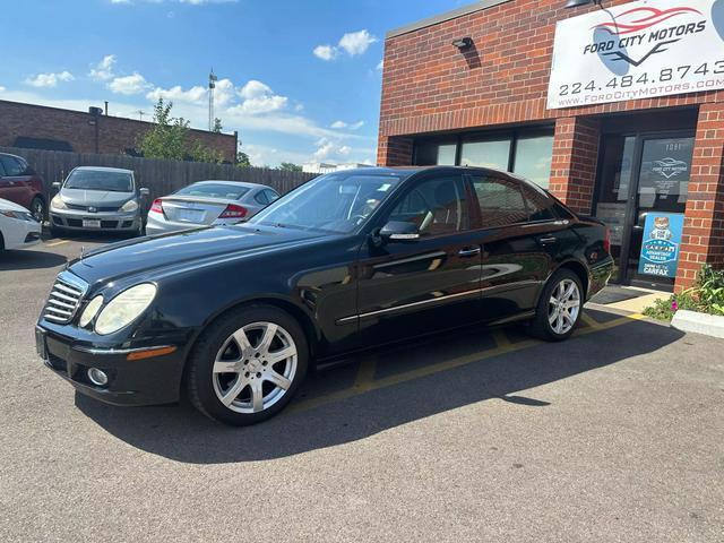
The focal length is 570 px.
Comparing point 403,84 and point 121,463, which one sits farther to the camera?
point 403,84

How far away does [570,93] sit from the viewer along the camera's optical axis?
798 cm

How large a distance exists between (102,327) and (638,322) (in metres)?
5.50

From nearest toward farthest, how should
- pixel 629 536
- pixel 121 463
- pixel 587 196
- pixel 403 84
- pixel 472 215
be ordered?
pixel 629 536, pixel 121 463, pixel 472 215, pixel 587 196, pixel 403 84

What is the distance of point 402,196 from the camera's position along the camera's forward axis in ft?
13.4

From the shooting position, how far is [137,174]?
16.7m

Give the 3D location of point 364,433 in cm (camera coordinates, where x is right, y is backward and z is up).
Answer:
(2, -330, -94)

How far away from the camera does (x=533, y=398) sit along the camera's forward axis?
12.9 ft

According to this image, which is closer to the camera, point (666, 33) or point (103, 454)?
point (103, 454)

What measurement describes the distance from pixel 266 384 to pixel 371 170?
6.64ft

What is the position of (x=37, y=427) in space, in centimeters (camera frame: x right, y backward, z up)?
(-183, -322, -88)

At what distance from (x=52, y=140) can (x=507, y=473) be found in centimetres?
2963

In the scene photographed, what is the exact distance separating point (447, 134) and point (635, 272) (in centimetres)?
408

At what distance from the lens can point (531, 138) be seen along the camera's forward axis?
358 inches

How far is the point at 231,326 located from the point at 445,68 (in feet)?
25.8

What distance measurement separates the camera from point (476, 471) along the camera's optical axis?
2904 mm

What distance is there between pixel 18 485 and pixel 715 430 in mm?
3880

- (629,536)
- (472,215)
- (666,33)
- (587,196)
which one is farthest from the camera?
(587,196)

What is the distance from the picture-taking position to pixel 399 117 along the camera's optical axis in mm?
10672

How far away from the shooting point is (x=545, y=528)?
2439 millimetres

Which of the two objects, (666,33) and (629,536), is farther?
(666,33)

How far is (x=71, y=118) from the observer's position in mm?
27547

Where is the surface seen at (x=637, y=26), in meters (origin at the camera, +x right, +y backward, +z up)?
(3.51, -7.26, 3.12)
